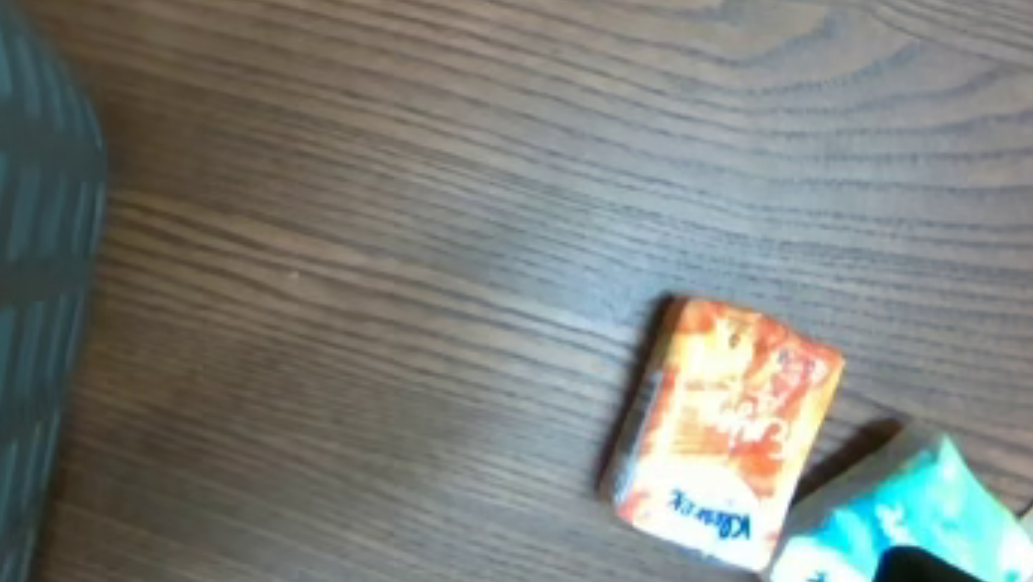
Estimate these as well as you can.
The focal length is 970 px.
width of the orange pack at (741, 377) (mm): 55
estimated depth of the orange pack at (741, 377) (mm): 306
